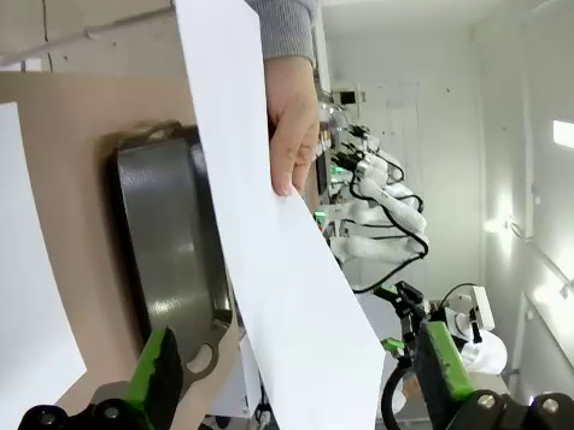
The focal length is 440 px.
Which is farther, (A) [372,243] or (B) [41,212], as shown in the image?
(A) [372,243]

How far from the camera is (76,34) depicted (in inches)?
66.77

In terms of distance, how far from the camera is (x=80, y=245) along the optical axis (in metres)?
0.45

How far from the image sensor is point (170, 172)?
669mm

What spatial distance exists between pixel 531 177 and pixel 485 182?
1.71 meters

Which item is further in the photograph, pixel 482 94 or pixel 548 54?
pixel 482 94

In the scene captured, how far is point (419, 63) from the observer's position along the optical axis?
500.6cm

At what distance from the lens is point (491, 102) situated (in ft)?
15.17

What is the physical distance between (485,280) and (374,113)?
8.890 ft

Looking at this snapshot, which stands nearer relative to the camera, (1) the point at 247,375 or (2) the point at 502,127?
(1) the point at 247,375

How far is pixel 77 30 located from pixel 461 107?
4668 millimetres

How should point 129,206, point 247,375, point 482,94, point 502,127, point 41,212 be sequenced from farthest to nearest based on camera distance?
point 482,94
point 502,127
point 247,375
point 129,206
point 41,212

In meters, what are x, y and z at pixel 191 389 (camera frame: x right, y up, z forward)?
(-0.163, -0.300, 0.693)

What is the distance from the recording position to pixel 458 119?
16.873 ft

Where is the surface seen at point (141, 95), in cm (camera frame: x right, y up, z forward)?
(-21.4, 17.3, 59.7)

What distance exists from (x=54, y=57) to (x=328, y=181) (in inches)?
68.56

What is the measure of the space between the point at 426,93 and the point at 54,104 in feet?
17.36

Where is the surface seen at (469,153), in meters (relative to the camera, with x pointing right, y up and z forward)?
(2.358, 0.774, 5.235)

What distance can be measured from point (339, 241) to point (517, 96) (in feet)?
8.78

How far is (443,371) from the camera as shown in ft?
0.35

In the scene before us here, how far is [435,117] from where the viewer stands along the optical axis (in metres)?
5.18

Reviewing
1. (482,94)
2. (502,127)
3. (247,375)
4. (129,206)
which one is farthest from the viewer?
(482,94)

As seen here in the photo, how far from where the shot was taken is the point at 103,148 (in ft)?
1.65
